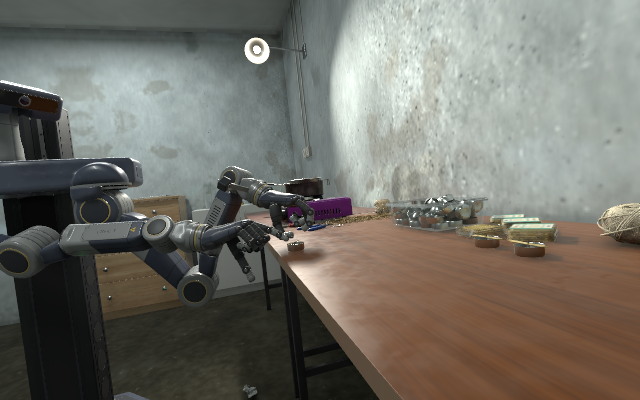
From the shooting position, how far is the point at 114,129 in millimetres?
2923

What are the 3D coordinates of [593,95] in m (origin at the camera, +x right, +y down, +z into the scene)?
(0.540, -0.206, 0.619)

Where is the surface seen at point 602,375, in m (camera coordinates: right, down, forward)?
(0.168, 0.104, 0.186)

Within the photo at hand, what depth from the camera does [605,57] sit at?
593 mm

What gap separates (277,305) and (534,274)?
229.7 centimetres

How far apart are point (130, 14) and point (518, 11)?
10.195ft

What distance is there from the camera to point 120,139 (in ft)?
9.635

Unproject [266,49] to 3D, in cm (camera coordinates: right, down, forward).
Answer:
(-38.9, -109.4, 228.0)

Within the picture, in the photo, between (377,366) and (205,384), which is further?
(205,384)

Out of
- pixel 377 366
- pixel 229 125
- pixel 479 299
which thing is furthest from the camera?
pixel 229 125

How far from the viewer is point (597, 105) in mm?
615

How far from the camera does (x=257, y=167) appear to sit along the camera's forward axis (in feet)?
10.773

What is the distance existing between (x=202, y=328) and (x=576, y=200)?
2.220 metres

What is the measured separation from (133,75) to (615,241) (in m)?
3.551

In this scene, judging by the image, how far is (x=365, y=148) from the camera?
1.650 metres

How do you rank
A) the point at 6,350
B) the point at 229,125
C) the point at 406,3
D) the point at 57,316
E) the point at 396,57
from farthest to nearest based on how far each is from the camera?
the point at 229,125 → the point at 6,350 → the point at 396,57 → the point at 406,3 → the point at 57,316

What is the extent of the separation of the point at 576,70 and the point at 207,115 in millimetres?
3056

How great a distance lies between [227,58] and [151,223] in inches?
117.69

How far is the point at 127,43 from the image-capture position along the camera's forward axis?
294.8cm

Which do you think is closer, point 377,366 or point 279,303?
point 377,366

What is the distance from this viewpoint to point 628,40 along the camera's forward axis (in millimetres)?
557

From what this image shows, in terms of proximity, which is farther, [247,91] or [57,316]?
[247,91]

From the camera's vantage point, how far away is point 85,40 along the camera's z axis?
9.368ft
